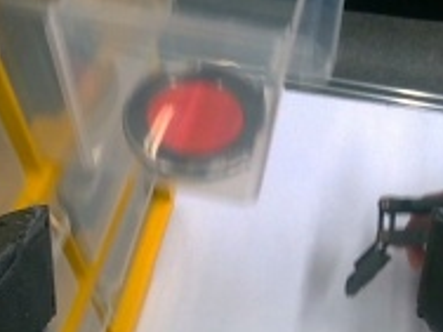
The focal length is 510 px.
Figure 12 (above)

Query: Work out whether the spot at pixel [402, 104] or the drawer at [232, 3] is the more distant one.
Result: The spot at pixel [402, 104] lies farther out.
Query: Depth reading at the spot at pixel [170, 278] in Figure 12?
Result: The camera is 16.3 inches from the spot at pixel [170, 278] in Figure 12.
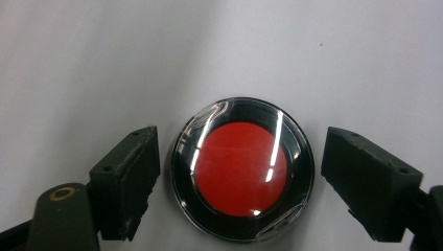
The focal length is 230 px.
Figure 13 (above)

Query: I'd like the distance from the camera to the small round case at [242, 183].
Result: 3.9 inches, roughly.
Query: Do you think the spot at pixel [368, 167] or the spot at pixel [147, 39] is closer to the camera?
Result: That would be the spot at pixel [368, 167].
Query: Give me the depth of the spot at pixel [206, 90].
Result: Around 4.6 inches.
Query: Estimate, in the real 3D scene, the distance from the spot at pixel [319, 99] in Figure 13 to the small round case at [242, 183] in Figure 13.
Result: Around 2.3 inches.
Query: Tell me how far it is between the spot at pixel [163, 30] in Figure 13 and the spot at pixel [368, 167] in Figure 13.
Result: 4.4 inches
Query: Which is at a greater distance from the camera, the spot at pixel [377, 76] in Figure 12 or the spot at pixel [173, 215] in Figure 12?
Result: The spot at pixel [377, 76] in Figure 12 is farther.
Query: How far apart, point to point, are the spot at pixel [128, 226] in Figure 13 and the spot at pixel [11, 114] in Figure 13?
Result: The distance is about 3.8 inches.
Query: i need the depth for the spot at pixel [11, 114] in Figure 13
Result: Estimated at 4.4 inches.
